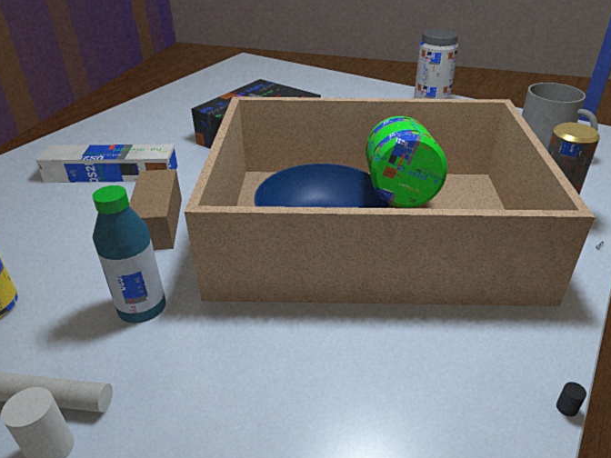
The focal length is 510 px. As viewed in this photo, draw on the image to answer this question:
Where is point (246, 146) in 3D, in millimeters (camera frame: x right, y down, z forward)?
(-88, -125, 782)

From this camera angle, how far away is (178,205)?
0.71m

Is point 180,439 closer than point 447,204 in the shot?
Yes

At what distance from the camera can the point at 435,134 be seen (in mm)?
755

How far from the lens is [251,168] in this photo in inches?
31.62

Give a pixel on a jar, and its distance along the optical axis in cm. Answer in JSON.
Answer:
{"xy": [435, 64], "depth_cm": 91.1}

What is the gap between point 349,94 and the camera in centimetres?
107.8

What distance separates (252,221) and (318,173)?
0.808 ft

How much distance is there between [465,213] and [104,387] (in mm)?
370

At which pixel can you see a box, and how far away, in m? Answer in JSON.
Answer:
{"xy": [158, 204], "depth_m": 0.644}

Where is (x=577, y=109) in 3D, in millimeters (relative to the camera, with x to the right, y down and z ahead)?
(421, -185, 779)

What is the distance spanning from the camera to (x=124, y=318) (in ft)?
1.80

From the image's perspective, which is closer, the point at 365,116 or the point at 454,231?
the point at 454,231

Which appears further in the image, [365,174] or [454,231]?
[365,174]

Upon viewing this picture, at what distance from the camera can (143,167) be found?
777 mm

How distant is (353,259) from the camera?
20.87 inches

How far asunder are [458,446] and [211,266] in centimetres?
29.6

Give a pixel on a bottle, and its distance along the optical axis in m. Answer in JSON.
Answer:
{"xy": [126, 256], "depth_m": 0.499}

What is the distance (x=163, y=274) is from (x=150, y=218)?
0.07 meters

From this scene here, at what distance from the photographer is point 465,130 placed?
2.456 ft

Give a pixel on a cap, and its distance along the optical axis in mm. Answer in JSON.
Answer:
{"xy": [571, 399], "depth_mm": 431}
